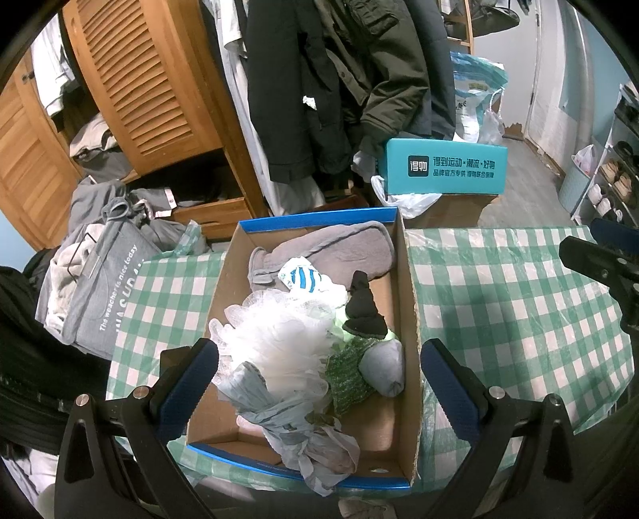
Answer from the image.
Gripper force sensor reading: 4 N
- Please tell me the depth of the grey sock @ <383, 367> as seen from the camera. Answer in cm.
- 24.5 centimeters
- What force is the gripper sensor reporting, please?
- 4 N
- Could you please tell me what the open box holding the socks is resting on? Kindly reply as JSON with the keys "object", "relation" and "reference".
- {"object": "open cardboard box", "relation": "on", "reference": "table covered with a cloth"}
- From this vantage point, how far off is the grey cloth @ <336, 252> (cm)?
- 32.3 centimeters
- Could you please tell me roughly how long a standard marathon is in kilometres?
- About 42 kilometres
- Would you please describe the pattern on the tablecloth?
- Green and white checks
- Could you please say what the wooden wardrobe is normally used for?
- It is normally used for storing clothes.
